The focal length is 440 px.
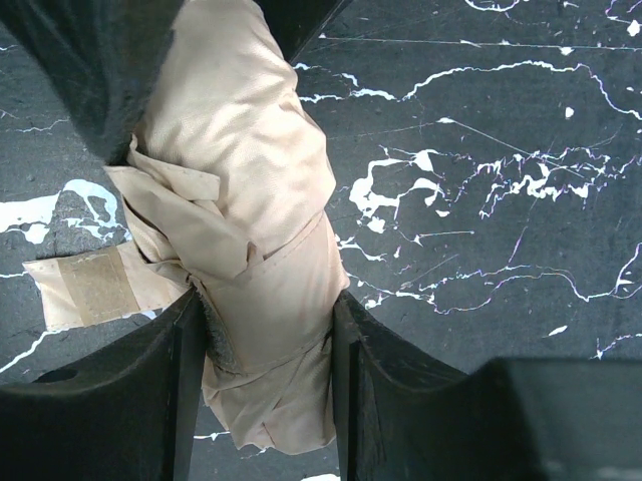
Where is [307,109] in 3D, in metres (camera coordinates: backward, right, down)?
(-0.174, -0.006, -0.052)

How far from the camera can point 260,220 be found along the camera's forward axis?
0.116m

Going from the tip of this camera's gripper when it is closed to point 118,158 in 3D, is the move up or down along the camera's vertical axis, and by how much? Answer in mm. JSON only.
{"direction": "up", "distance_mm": 42}

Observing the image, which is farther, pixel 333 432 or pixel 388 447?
pixel 333 432

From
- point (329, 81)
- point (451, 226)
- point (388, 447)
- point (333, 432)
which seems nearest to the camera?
point (388, 447)

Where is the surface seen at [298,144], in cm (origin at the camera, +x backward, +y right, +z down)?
(-12.3, -0.7, -2.7)

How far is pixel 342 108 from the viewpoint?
7.00 inches

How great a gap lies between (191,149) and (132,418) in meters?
0.067

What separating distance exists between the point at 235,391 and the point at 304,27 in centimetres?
11.5

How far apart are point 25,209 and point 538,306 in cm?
22.4

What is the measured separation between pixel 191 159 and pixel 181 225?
1.8 centimetres

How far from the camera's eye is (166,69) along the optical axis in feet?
0.362

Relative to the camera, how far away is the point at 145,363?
0.079 m

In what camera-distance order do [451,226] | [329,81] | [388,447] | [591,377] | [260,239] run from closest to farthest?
[591,377], [388,447], [260,239], [329,81], [451,226]

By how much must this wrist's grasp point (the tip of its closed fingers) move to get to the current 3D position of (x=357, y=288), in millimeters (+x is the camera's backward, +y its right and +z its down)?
(-40, 33, 1)

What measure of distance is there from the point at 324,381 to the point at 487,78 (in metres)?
0.146

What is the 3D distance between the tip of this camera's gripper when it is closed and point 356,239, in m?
0.053

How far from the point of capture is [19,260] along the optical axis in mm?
154

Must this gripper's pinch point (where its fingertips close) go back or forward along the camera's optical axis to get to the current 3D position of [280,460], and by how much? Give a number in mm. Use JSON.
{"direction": "forward", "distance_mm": 40}

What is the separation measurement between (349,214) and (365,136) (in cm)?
3.3

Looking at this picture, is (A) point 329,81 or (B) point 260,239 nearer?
(B) point 260,239

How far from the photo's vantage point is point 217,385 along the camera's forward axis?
13.1cm

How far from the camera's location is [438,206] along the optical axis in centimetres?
19.3

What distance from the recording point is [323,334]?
4.99 inches

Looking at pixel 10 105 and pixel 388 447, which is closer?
pixel 388 447

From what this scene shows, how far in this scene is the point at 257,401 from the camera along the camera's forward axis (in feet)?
0.411

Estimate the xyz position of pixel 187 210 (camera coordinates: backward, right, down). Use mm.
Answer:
(-106, -33, -7)
